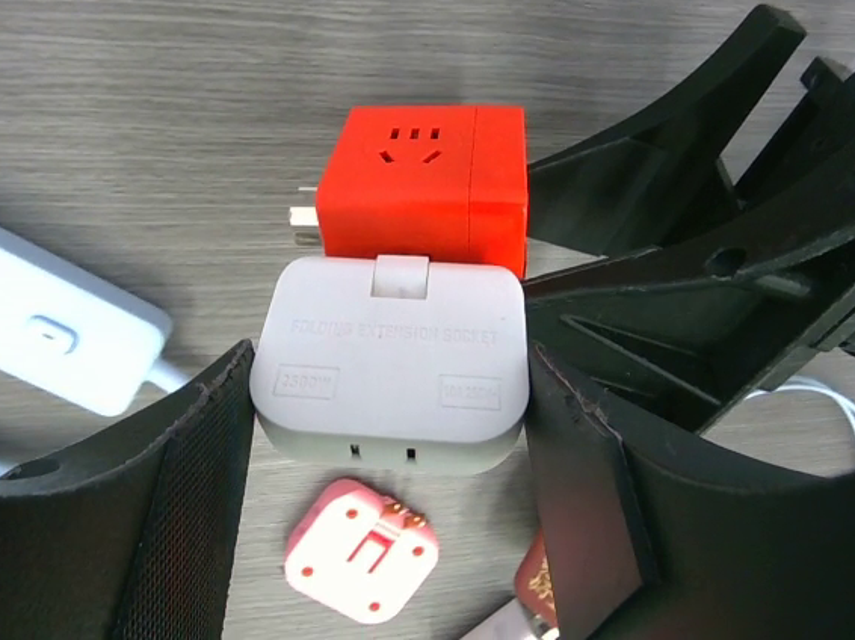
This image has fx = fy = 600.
1. If this scene were split into depth-ordered layers for compositing, would the layer for the white adapter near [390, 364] sit below the layer for the pink plug?
No
2. Suppose a laser rangefinder on the camera measures both. Which reflection returns later, the orange cube socket or the pink plug?
The pink plug
3. Taking image rows numbered from the top, is the row of the white adapter minus the row of the pink plug negative or positive?
Negative
